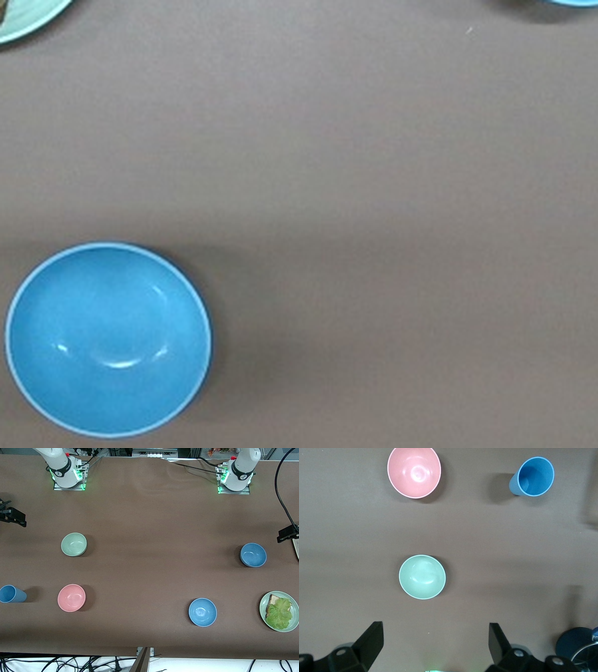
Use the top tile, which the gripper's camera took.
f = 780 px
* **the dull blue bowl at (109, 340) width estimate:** 13.6 centimetres
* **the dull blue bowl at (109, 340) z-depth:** 55.9 centimetres
